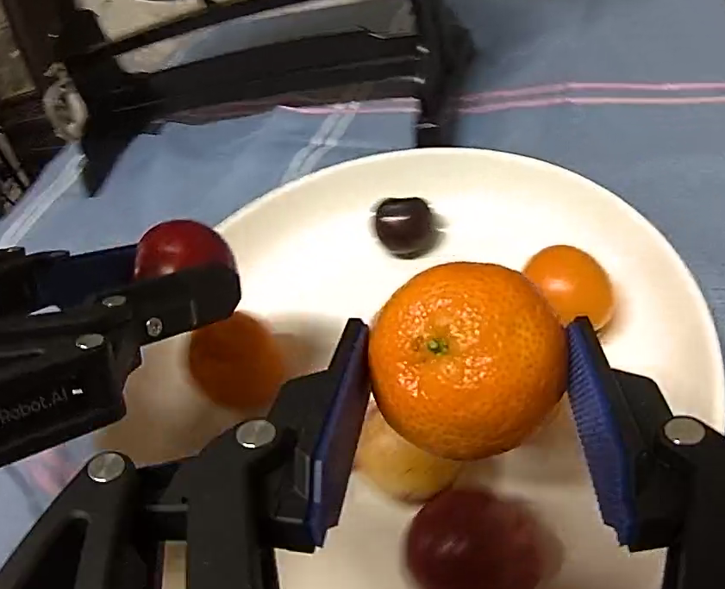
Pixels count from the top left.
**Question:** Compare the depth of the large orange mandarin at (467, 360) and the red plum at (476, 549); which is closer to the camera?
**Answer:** The large orange mandarin

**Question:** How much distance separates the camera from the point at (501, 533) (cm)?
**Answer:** 13.4 centimetres

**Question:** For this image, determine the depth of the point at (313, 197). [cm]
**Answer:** 28.0 centimetres

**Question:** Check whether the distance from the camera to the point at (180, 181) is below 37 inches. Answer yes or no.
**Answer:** Yes

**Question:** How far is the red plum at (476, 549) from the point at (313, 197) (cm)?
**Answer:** 19.9 centimetres

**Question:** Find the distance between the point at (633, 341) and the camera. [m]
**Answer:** 0.181 metres

